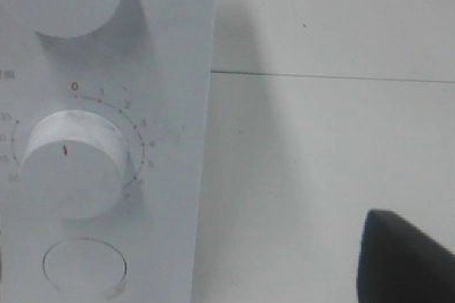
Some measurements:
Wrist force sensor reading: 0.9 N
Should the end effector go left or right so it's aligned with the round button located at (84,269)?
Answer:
left
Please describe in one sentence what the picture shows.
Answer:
The picture shows a pale control panel with round dials and numbered markings beside a plain white surface crossed by a thin dark line, with a blurred dark object at the lower right.
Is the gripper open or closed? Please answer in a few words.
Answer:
It cannot be determined.
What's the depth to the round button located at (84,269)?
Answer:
0.237 m
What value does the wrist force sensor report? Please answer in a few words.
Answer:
0.9 N
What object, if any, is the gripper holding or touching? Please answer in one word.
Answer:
Nothing
